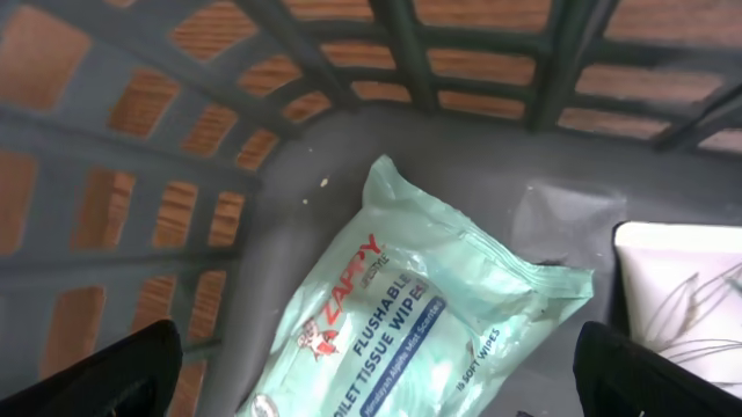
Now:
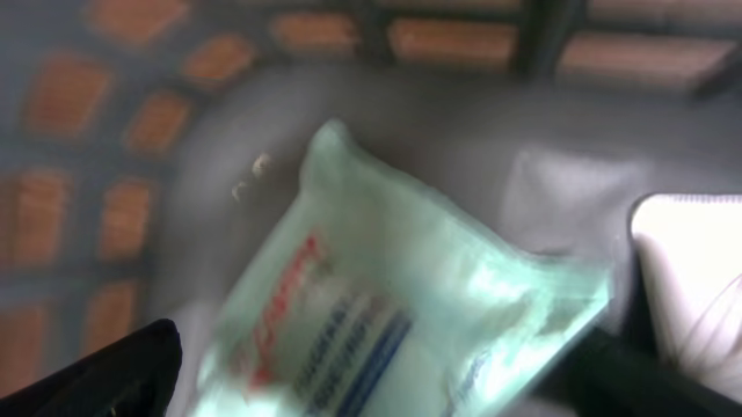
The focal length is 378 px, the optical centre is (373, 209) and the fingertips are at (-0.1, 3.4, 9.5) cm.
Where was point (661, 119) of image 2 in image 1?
[636, 165]
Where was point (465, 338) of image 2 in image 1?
[482, 321]
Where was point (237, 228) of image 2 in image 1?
[305, 231]
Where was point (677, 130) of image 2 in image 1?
[648, 173]
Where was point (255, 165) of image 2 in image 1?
[323, 181]
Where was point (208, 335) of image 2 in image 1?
[285, 306]
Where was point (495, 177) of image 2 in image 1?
[507, 203]
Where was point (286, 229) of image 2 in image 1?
[352, 231]
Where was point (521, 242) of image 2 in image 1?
[525, 254]
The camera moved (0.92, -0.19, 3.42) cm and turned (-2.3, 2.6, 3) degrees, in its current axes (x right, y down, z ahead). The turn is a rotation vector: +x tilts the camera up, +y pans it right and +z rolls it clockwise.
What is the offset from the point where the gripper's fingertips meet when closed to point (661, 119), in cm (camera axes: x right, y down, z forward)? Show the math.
Same point in image 1: (636, 165)
Lens distortion: small
Without the rotation = (636, 165) rotated by (2.3, -2.6, -3) degrees = (610, 138)
Disparity in x = 610 - 661 = -51 px
Pixels from centre = 610 - 373 = 237 px
Depth = (focal length * move right - pixels from centre * move ahead) / disparity = (378 * 0.92 - 237 * 3.42) / (-51) = (347.76 - 810.54) / (-51) = -462.78 / (-51) = 9.1 cm
Right of the camera = (x - centre x) * depth / focal length = (661 - 373) * 9.1 / 378 = 6.9 cm
Down from the camera = (y - centre y) * depth / focal length = (119 - 209) * 9.1 / 378 = -2.2 cm
Offset = (right, down, depth) - fingertips = (6.9, -2.2, 9.1) - (-0.1, 3.4, 9.5) = (7.0, -5.6, -0.4) cm
Would the fingertips close on that exact spot? no
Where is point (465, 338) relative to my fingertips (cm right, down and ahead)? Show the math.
Same point in image 1: (482, 321)
Lens distortion: small
Without the rotation = (482, 321) rotated by (2.3, -2.6, -3) degrees = (468, 298)
Disparity in y = 298 - 338 = -40 px
Pixels from centre = 298 - 209 = 89 px
Depth = (focal length * move down - pixels from centre * move ahead) / disparity = (378 * (-0.19) - 89 * 3.42) / (-40) = (-71.82 - 304.38) / (-40) = -376.2 / (-40) = 9.4 cm
Right of the camera = (x - centre x) * depth / focal length = (465 - 373) * 9.4 / 378 = 2.3 cm
Down from the camera = (y - centre y) * depth / focal length = (338 - 209) * 9.4 / 378 = 3.2 cm
Offset = (right, down, depth) - fingertips = (2.3, 3.2, 9.4) - (-0.1, 3.4, 9.5) = (2.4, -0.2, -0.1) cm
Would the fingertips close on that exact spot? maybe
